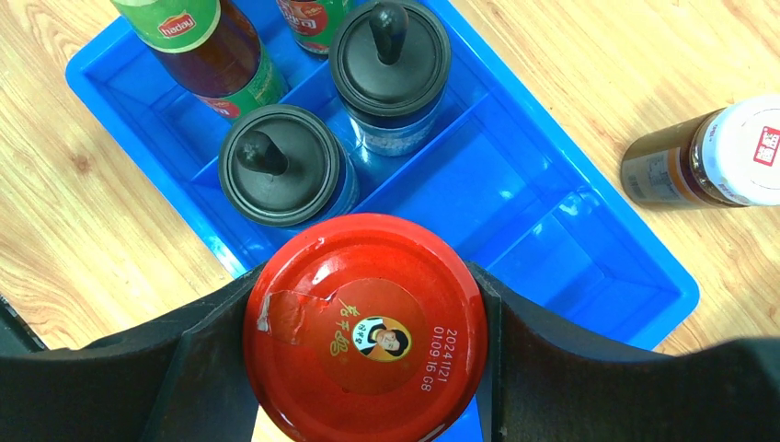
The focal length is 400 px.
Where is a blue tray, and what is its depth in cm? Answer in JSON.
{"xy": [589, 241], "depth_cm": 28.3}
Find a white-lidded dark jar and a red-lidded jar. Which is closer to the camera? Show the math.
White-lidded dark jar: at (708, 156), depth: about 22.2 cm
Red-lidded jar: at (365, 319), depth: about 10.1 cm
Depths: 10.1 < 22.2
Answer: red-lidded jar
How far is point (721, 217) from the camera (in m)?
0.31
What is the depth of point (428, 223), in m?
0.31
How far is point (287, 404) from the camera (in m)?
0.10
